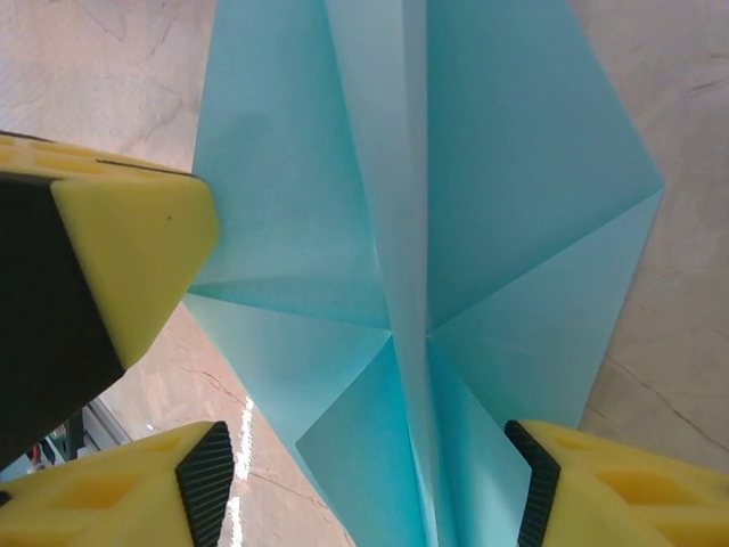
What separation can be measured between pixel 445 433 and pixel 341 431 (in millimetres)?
26

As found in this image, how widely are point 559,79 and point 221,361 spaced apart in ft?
0.518

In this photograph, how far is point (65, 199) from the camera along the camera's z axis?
0.213 ft

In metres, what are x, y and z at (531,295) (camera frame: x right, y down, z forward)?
(0.037, 0.004, 0.096)

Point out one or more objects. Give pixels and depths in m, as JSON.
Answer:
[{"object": "paper plane", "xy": [456, 205], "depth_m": 0.101}]

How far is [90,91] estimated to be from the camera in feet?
0.725

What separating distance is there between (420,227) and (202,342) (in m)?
0.130

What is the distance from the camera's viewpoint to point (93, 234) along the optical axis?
0.069m

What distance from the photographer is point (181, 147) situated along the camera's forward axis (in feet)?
0.579

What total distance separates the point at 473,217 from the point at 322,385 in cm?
5.6

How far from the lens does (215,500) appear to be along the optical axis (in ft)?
0.279

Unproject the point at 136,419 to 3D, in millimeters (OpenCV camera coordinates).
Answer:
(-131, 85, 261)

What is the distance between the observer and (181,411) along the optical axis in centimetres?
22.0

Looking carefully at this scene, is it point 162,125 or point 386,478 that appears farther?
point 162,125

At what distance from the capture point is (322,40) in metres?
0.098

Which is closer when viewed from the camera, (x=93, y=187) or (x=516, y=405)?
(x=93, y=187)

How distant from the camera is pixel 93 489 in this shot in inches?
2.73

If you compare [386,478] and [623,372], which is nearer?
[623,372]
